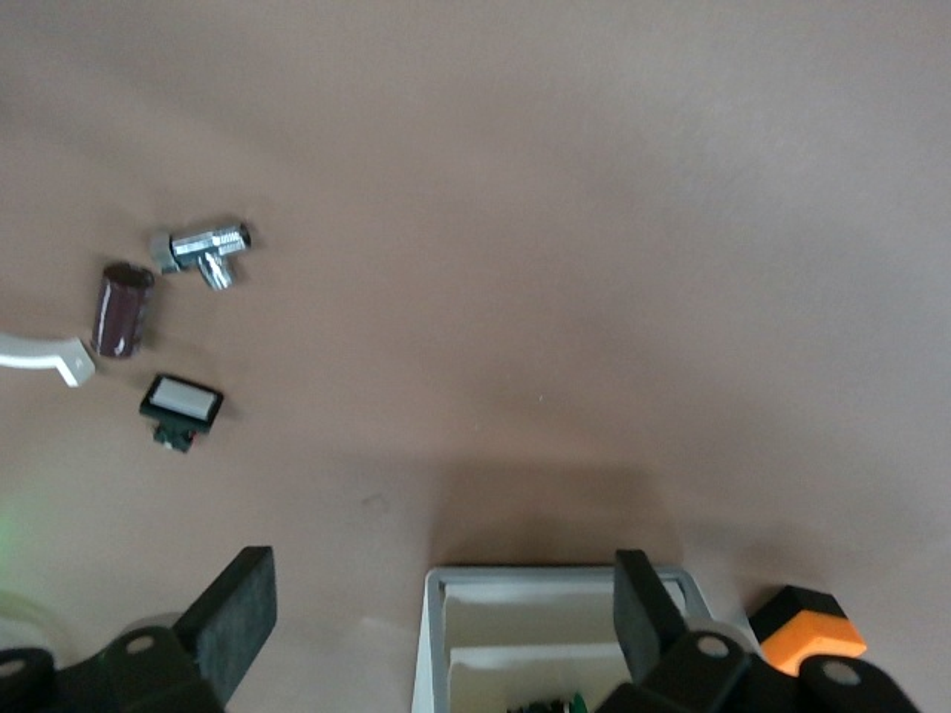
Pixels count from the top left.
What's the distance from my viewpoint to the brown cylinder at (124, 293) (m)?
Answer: 0.364 m.
